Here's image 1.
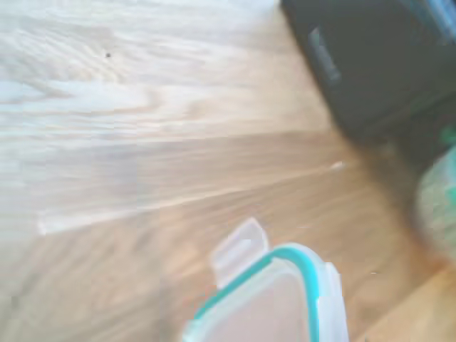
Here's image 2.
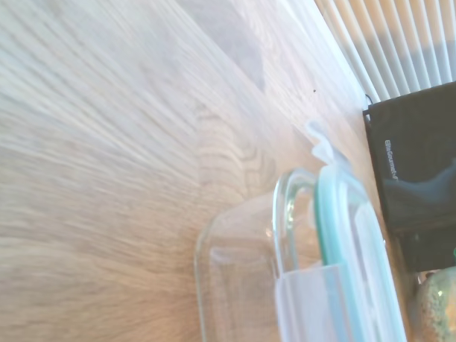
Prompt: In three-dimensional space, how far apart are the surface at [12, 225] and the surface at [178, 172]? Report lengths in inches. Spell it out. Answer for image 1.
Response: five inches

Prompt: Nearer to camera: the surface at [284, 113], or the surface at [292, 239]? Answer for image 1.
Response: the surface at [292, 239]

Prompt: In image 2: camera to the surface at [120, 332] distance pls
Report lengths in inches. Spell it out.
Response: six inches

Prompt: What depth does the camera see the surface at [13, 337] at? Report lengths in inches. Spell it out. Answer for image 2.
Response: five inches

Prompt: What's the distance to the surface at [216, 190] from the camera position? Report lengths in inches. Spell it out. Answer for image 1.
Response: fourteen inches

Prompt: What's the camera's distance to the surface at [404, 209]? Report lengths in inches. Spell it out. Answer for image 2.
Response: twenty-seven inches

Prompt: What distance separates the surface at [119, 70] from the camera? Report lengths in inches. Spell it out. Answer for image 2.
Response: seven inches

